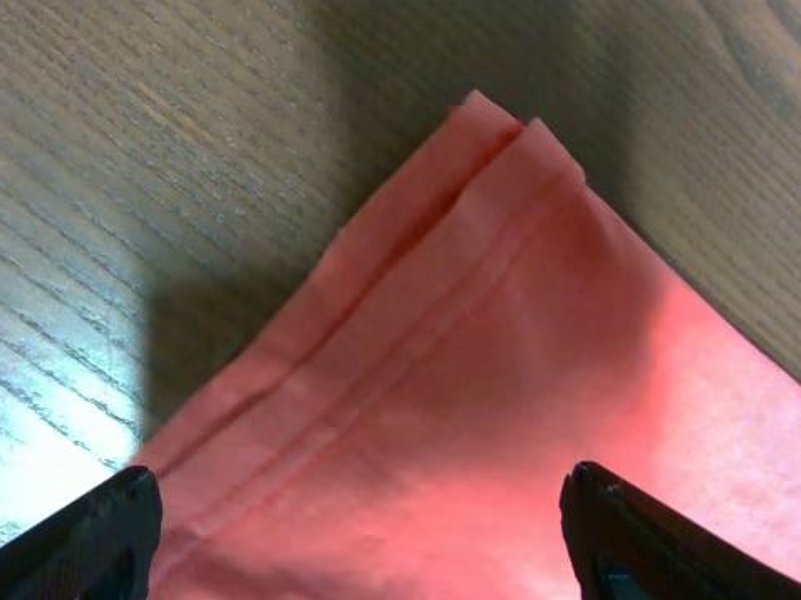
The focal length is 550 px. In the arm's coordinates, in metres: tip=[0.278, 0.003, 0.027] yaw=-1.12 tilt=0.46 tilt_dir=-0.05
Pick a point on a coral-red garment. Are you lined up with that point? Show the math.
Coral-red garment: pixel (490, 349)
Going straight down, the gripper lands at: (321, 429)
Error right in the image ≈ 0.043 m
Error up in the image ≈ 0.018 m
Image right, in the arm's axes = (cos(yaw), sin(yaw)) = (cos(-1.12), sin(-1.12)) = (0.436, -0.900)
Image up, in the arm's axes = (-sin(yaw), cos(yaw)) = (0.900, 0.436)
Move = error right · image right + error up · image up = 0.043 · (0.436, -0.900) + 0.018 · (0.900, 0.436) = (0.035, -0.031) m
New position = tip + move = (0.278, 0.003) + (0.035, -0.031) = (0.313, -0.028) m
Distance to move = √(0.035² + (-0.031)²) = 0.047 m
Lined up (within 0.02 m)? 0.047 ≥ 0.02, so no
